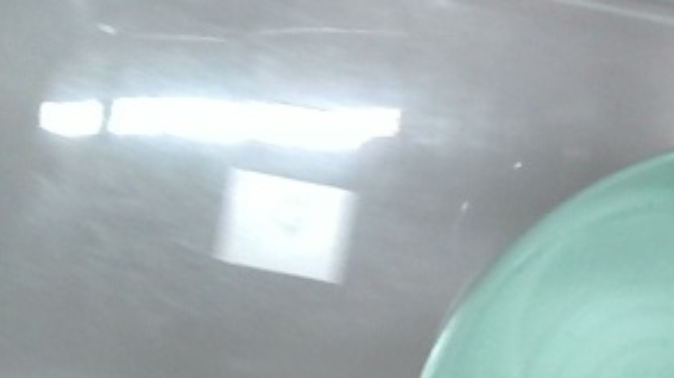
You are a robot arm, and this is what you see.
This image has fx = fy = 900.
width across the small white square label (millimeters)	47
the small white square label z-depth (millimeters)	341
